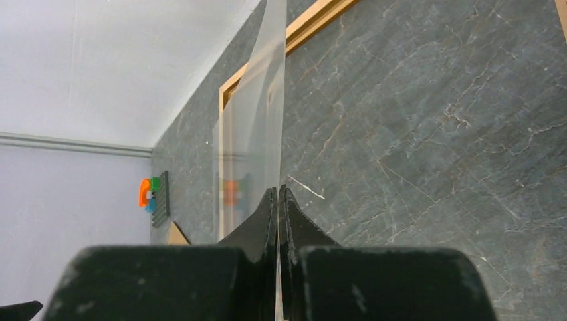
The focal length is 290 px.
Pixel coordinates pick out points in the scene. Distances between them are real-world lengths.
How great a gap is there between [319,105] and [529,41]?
0.605ft

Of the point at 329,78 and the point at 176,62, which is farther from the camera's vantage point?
the point at 176,62

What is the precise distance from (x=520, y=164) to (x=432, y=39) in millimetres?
114

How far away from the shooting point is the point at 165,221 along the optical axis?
76.8 cm

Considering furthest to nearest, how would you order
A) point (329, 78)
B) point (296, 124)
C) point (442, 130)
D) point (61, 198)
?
1. point (61, 198)
2. point (296, 124)
3. point (329, 78)
4. point (442, 130)

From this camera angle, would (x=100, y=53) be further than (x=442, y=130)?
Yes

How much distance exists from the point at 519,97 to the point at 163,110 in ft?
2.560

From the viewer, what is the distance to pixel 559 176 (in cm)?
16.2

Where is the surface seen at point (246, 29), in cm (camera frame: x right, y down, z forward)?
(-6.0, -22.3, 48.4)

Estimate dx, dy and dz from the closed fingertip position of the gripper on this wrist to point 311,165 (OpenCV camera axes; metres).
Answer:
(0.035, -0.012, 0.178)

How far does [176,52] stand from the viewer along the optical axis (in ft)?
1.930

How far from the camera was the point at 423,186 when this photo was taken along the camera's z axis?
22.3 cm

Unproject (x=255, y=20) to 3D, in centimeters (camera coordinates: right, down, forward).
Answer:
(-4.4, -22.8, 46.6)

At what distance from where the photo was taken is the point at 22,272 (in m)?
0.749

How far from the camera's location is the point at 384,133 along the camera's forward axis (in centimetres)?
25.5

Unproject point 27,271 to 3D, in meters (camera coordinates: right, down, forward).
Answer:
(-0.671, 0.290, 0.755)

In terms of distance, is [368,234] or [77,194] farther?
[77,194]

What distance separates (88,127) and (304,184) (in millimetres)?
784

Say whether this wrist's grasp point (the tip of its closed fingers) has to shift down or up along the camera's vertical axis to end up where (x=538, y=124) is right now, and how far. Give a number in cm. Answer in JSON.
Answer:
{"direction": "up", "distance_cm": 3.9}

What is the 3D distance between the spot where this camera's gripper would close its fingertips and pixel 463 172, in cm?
13.9

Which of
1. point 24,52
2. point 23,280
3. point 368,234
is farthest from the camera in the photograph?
point 23,280

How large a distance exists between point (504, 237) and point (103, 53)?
26.92 inches

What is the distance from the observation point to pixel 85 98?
0.706 meters

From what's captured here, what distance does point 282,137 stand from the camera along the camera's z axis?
374mm

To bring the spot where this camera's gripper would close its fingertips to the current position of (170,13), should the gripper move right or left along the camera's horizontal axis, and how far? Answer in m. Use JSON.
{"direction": "left", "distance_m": 0.193}

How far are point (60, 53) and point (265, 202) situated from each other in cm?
65.4

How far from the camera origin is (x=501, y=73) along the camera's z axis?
0.617 feet
